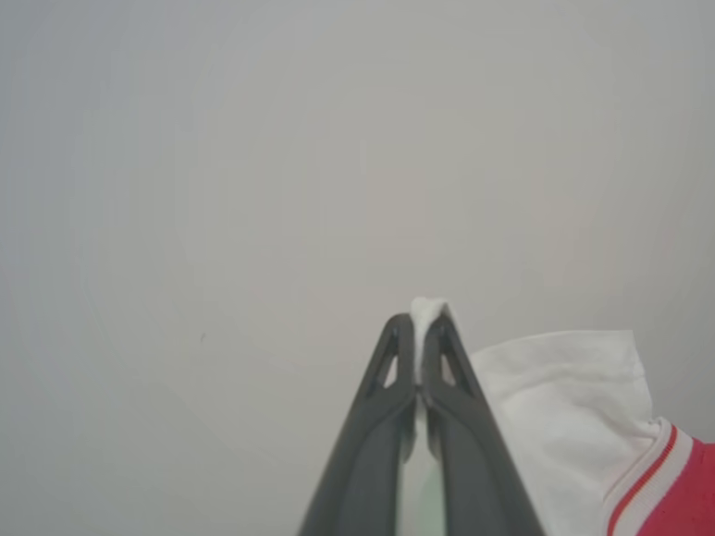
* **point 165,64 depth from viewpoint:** 35.0 cm.
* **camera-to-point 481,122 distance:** 37.9 cm.
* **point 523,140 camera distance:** 38.6 cm.
